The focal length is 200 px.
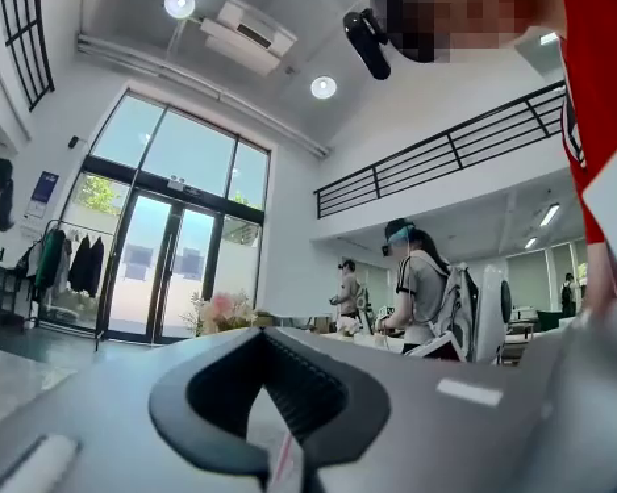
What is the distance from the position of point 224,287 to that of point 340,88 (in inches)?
196.91

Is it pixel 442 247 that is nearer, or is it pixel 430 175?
pixel 430 175

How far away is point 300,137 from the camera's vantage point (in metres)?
4.190

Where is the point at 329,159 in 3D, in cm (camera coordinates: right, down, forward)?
(56.5, -209.1, 463.1)

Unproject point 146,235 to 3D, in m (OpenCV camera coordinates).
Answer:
(-2.357, -0.125, 2.308)

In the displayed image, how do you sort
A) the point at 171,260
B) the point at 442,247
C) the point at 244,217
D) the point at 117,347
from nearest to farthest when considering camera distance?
1. the point at 117,347
2. the point at 171,260
3. the point at 244,217
4. the point at 442,247

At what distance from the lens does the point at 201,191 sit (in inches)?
116.91

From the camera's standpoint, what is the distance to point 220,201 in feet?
10.533

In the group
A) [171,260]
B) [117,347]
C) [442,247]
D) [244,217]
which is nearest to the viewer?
[117,347]

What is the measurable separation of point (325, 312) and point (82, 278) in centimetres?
434.9

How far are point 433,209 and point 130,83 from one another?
5.460m

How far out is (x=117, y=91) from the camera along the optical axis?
1.728 metres

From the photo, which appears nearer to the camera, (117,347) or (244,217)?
(117,347)

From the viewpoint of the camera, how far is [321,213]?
4578mm

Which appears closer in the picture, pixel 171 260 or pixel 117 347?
pixel 117 347

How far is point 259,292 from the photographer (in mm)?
3503

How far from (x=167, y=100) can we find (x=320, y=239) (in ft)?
13.829

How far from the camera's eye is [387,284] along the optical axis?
679.5cm

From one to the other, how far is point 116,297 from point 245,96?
14.855 feet

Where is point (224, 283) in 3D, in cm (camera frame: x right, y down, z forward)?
(-142.0, 65.6, 317.3)

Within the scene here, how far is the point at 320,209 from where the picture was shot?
15.098 feet

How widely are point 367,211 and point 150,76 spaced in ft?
15.521

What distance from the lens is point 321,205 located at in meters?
4.601
